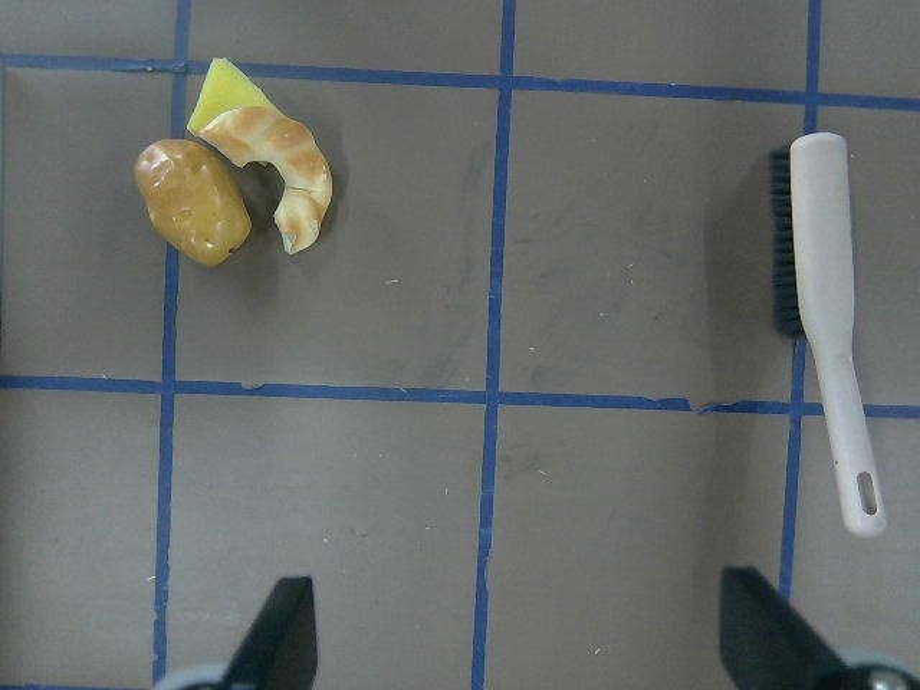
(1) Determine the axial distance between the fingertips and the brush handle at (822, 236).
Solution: The forward distance from the fingertips along the gripper's axis to the brush handle at (822, 236) is 12.3 inches.
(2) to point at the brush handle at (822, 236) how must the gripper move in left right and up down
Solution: Along its own axes, the gripper should go toward the brush handle at (822, 236) by 9.2 inches to the right and 4.0 inches up.
